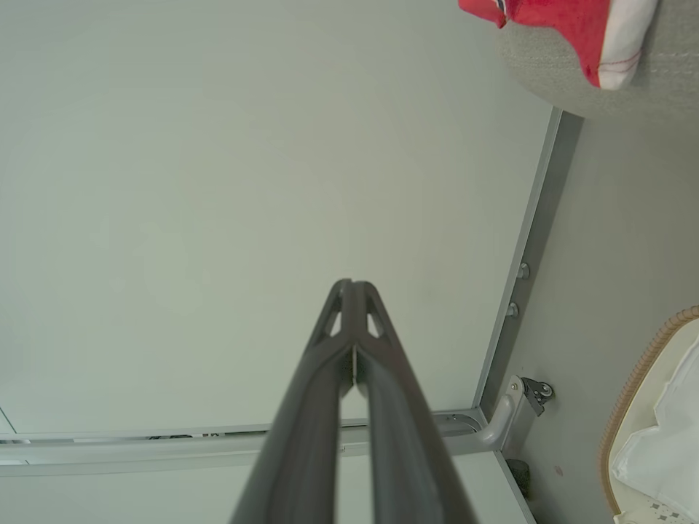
The distance between the lens and the spot at pixel (x=84, y=476) is 29.3in.
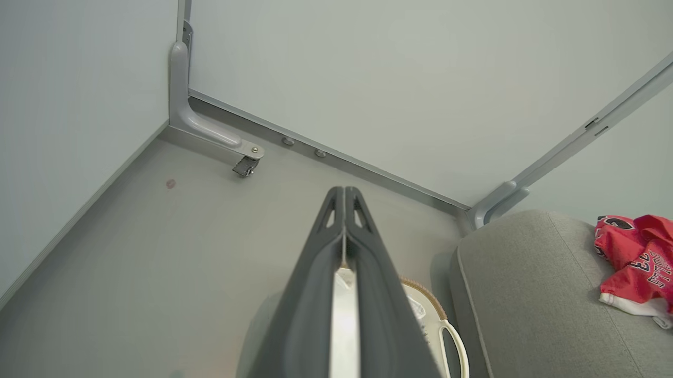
The distance between the lens and the spot at pixel (x=481, y=319) is 19.7in.
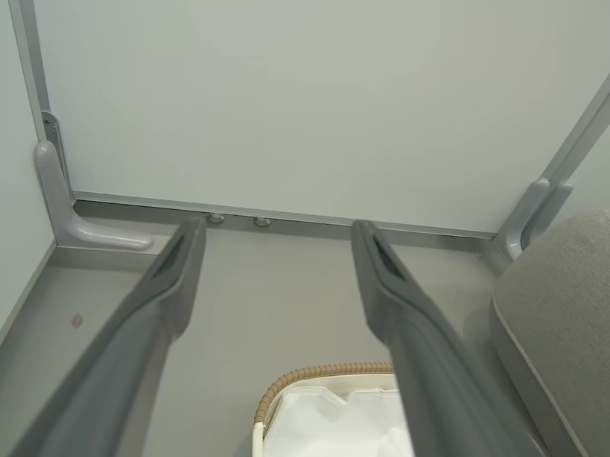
The distance between the lens and the spot at pixel (x=7, y=79) is 14.3in.
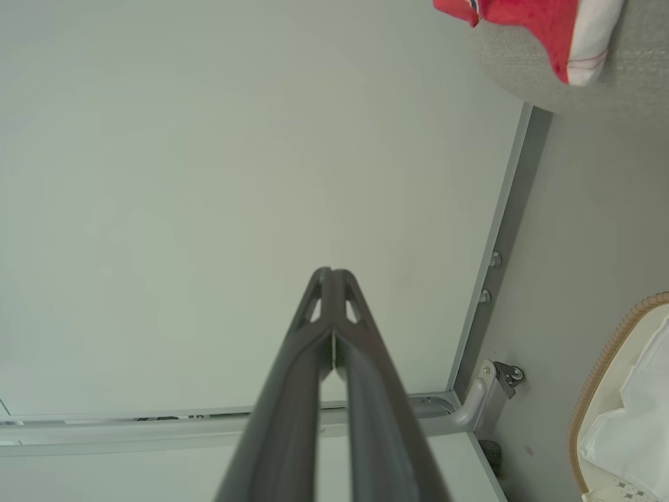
The distance between the lens and the spot at pixel (x=148, y=132) is 21.7in.
